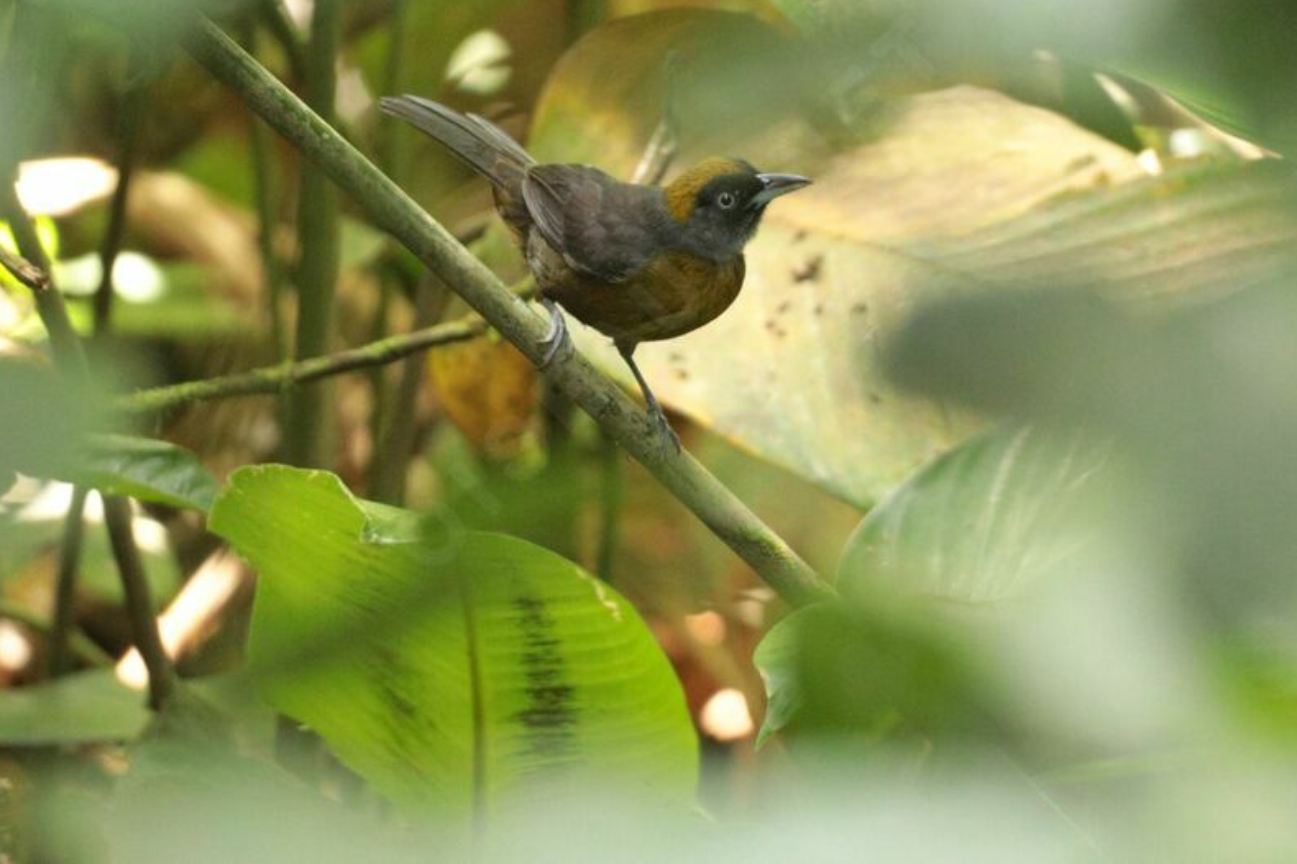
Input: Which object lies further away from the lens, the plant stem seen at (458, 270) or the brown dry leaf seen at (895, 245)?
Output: brown dry leaf
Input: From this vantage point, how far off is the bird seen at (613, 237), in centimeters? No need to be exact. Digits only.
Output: 102
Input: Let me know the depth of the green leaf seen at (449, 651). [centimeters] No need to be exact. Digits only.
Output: 77
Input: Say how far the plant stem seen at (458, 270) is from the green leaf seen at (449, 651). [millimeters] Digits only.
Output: 114
